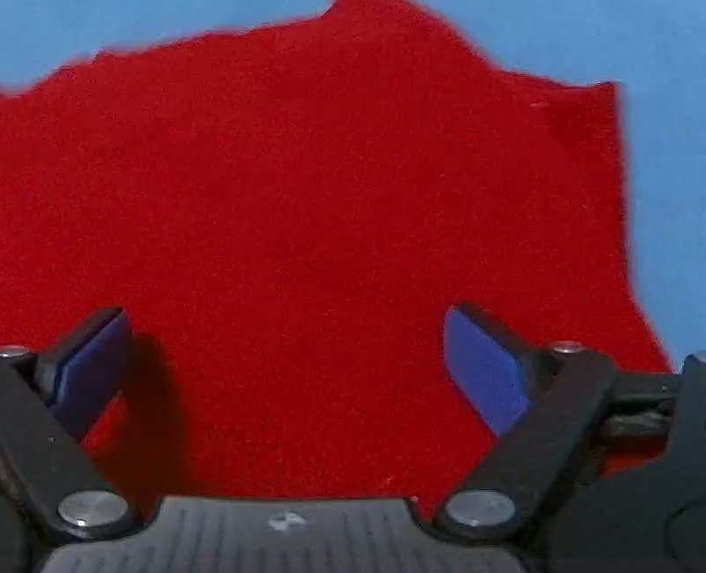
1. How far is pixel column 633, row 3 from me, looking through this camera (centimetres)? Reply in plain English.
From the lens, pixel column 633, row 3 is about 20.9 cm away.
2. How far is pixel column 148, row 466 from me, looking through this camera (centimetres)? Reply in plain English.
From the lens, pixel column 148, row 466 is about 13.2 cm away.
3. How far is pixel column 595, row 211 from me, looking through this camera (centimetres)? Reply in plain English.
From the lens, pixel column 595, row 211 is about 15.5 cm away.
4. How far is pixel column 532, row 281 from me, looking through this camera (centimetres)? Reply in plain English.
From the lens, pixel column 532, row 281 is about 14.3 cm away.
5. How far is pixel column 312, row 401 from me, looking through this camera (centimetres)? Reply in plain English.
From the lens, pixel column 312, row 401 is about 13.6 cm away.
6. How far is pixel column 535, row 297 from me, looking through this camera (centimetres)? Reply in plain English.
From the lens, pixel column 535, row 297 is about 14.1 cm away.
